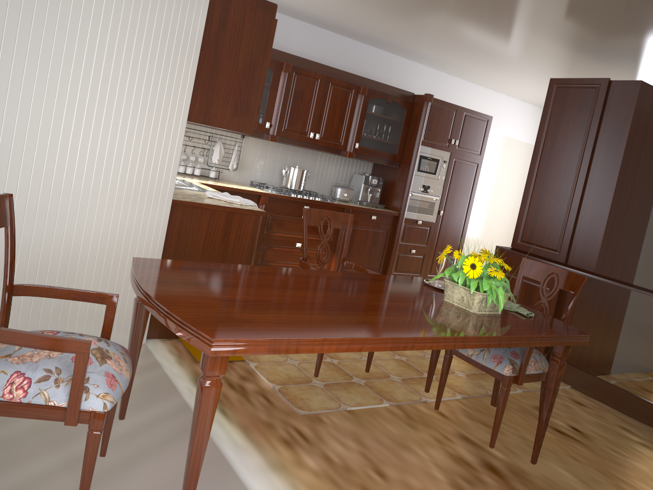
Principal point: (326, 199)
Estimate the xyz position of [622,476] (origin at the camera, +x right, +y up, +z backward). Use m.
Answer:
(1.44, -1.35, -2.75)

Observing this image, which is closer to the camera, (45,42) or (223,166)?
(45,42)

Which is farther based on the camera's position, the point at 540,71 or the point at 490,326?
the point at 540,71

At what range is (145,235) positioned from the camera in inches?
117

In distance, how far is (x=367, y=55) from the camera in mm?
5897

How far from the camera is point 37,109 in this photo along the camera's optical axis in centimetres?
224

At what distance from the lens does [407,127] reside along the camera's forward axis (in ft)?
18.9

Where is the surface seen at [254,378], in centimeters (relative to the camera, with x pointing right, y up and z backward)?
(-39, -95, -300)

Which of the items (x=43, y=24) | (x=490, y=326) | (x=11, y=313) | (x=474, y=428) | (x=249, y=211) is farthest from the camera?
(x=249, y=211)

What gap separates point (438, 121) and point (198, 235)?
3326mm

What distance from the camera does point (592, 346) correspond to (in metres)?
4.21

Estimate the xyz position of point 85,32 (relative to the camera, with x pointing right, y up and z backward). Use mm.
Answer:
(-1009, 700, -2364)

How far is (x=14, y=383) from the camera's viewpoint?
1.34 metres

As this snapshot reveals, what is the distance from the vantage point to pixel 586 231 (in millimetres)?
4129

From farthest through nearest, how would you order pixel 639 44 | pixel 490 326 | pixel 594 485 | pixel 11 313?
pixel 639 44 > pixel 594 485 > pixel 11 313 > pixel 490 326

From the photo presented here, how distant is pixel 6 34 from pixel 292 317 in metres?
1.50

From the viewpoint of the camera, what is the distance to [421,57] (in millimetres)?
5923

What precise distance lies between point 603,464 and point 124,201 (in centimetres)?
273

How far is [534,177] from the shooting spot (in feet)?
14.9

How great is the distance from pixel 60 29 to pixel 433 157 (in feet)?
13.9

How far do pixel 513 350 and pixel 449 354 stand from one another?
29 cm

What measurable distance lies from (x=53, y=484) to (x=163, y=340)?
1.42 metres
